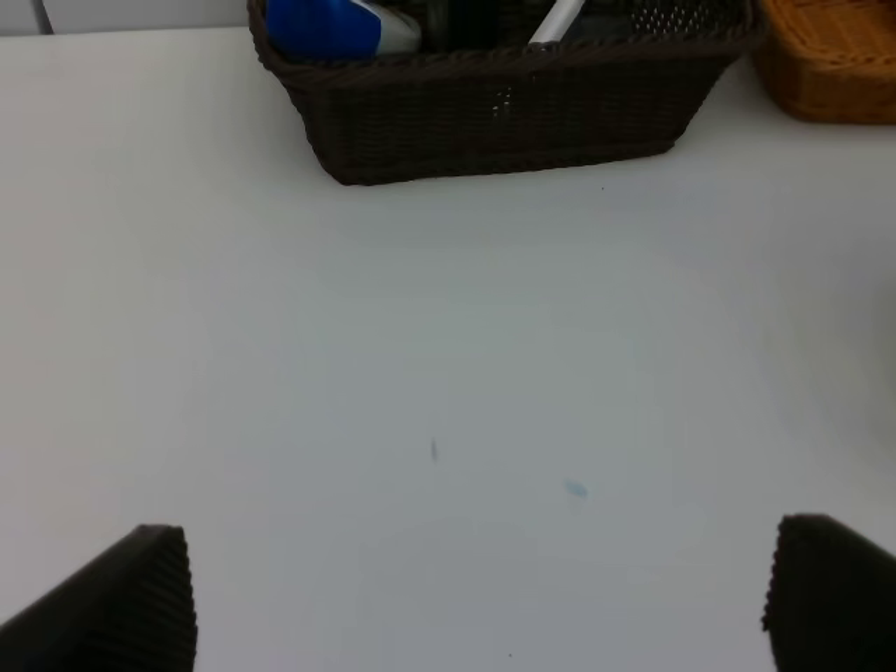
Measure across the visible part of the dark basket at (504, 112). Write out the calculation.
True size: about 25.2 cm
Edges: (287, 93), (709, 93)
Size in pixels = 709 - 287 = 422 px
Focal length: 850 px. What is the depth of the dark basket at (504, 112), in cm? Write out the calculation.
Distance = focal length * true size / size in pixels = 850 * 25.2 / 422 = 50.8 cm
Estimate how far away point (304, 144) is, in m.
0.55
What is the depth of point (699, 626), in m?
0.37
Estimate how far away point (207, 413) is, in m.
0.43
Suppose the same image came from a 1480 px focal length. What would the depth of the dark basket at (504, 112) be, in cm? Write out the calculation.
Distance = focal length * true size / size in pixels = 1480 * 25.2 / 422 = 88.4 cm
